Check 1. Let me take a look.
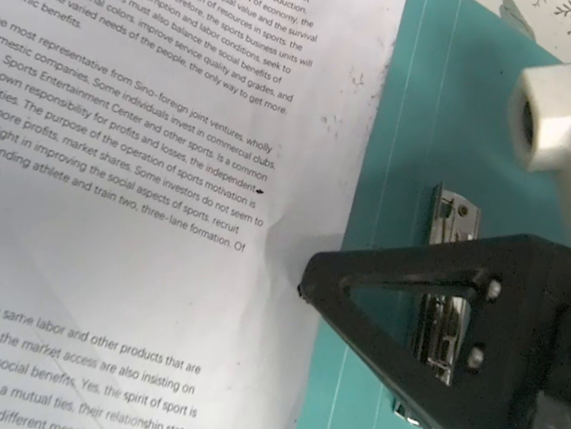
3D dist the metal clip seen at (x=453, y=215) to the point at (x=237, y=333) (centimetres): 12
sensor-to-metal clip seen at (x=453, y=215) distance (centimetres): 26
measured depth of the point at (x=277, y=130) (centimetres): 22
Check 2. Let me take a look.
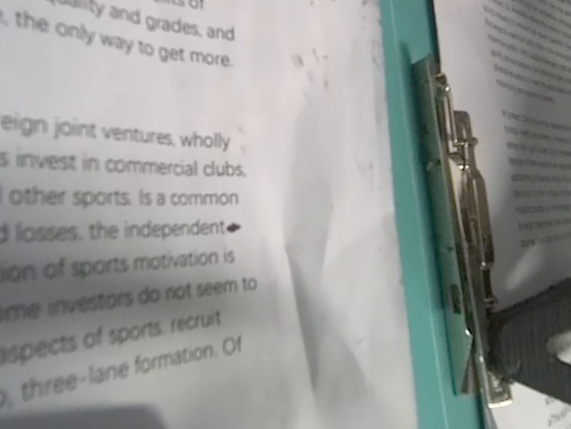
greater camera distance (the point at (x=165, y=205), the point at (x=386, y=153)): point at (x=386, y=153)
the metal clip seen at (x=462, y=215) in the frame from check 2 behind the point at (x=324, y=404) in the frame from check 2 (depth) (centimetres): 4
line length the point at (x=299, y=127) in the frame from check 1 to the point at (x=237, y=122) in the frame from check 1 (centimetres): 3
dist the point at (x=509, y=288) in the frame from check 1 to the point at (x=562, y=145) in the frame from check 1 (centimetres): 6
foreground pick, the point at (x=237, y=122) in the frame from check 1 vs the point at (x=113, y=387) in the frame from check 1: point at (x=113, y=387) in the frame from check 1
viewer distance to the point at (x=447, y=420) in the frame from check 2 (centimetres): 16
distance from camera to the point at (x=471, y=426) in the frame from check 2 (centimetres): 17
